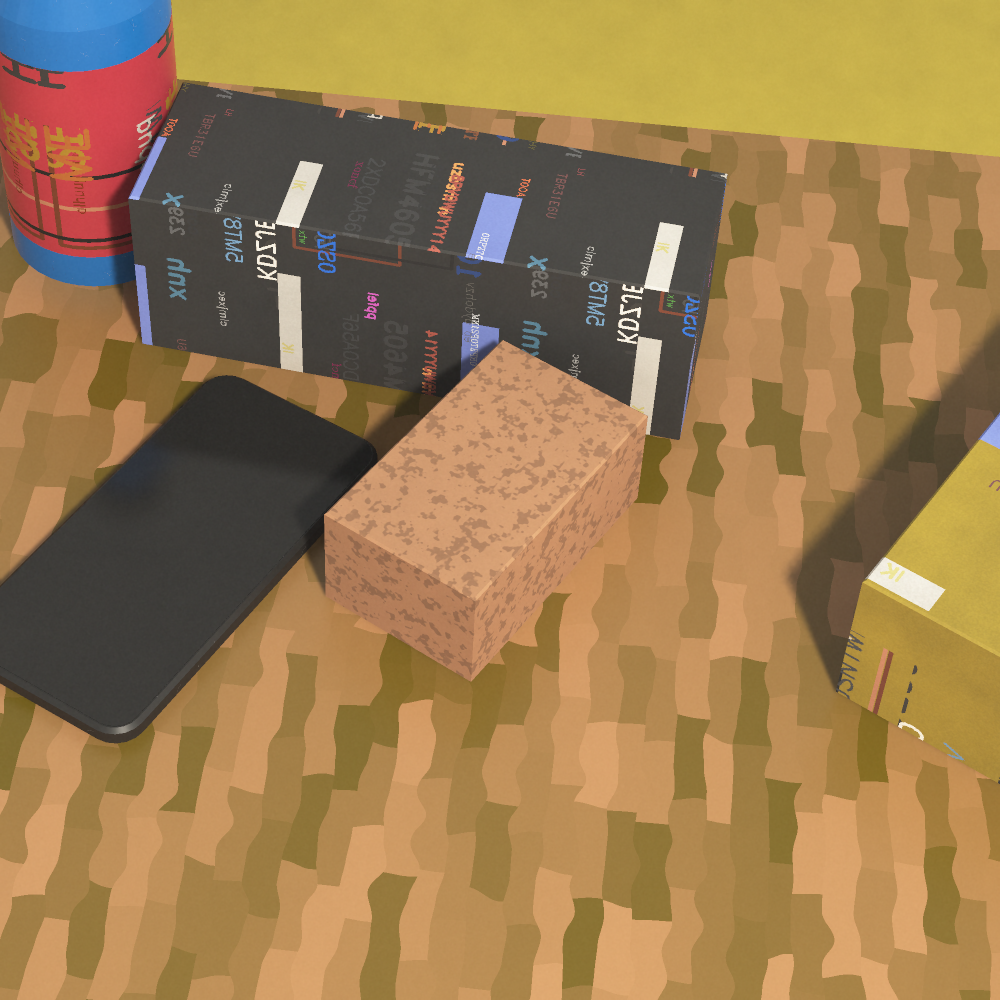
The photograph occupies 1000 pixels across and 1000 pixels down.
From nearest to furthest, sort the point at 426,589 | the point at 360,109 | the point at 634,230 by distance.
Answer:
the point at 426,589 → the point at 634,230 → the point at 360,109

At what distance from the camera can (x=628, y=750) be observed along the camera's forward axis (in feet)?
2.577

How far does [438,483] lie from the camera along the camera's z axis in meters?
0.800

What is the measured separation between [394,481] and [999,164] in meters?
0.331

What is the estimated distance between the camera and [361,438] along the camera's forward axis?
861 mm

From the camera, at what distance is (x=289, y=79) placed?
7.575 feet

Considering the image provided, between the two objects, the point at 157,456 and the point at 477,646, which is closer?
the point at 477,646

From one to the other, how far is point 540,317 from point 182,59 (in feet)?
5.095

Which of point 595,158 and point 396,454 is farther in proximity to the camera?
point 595,158

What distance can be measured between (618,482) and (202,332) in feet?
0.555

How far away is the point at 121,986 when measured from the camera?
0.721 metres

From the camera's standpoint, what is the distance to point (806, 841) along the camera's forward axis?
765mm

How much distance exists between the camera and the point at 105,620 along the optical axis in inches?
31.55

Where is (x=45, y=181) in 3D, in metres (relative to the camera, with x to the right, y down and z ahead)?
(-0.166, -0.116, 0.882)

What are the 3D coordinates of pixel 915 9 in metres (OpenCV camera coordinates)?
(0.417, -0.493, 2.423)

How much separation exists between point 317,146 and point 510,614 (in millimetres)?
190

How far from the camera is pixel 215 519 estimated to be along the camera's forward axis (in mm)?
833
